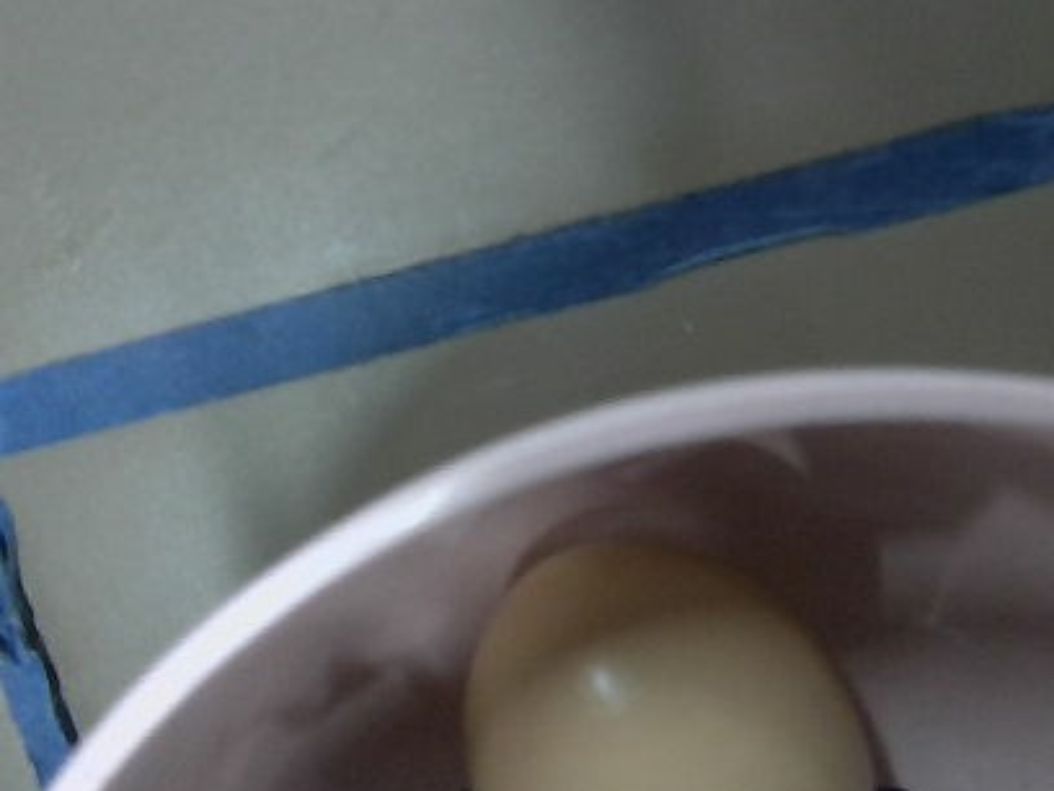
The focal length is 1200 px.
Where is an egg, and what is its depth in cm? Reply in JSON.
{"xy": [667, 748], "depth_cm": 12.2}
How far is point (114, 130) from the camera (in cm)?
14.5
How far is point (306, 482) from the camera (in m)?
0.155
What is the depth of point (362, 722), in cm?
15.0
